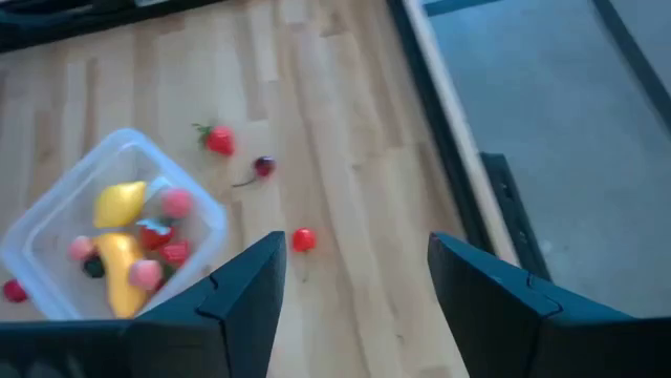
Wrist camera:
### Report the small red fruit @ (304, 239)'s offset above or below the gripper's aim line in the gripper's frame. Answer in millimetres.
down: 117 mm

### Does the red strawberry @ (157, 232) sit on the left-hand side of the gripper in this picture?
yes

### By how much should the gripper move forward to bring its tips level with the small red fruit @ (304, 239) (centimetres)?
approximately 21.6 cm

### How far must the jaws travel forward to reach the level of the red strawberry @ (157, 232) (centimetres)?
approximately 21.5 cm

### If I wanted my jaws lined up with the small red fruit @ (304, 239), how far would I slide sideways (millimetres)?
left: 42 mm

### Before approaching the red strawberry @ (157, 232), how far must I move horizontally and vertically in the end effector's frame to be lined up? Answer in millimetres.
left: 193 mm / down: 109 mm

